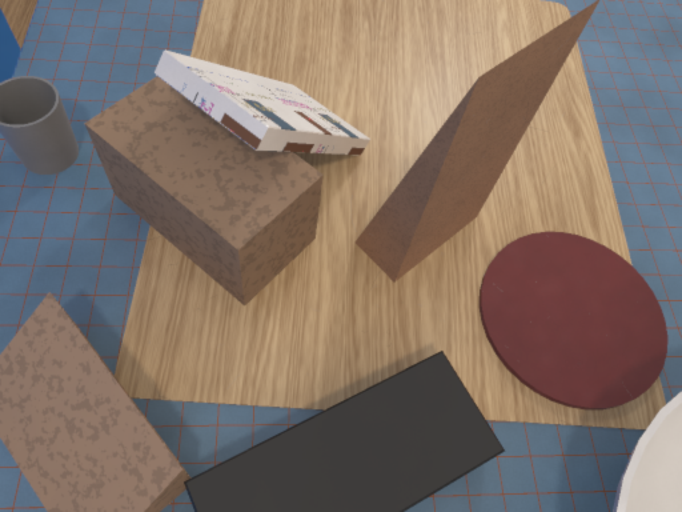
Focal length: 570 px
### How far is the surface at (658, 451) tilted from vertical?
about 41°

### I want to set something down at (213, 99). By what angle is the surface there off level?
about 47°

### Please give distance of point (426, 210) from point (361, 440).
about 4 in

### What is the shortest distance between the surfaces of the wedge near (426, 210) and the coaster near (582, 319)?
about 1 in

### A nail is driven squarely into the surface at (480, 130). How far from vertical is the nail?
about 90°

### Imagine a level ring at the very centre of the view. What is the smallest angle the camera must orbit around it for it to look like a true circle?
about 30°

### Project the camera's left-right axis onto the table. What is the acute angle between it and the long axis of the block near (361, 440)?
about 28°

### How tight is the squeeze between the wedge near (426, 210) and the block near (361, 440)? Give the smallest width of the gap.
about 2 in

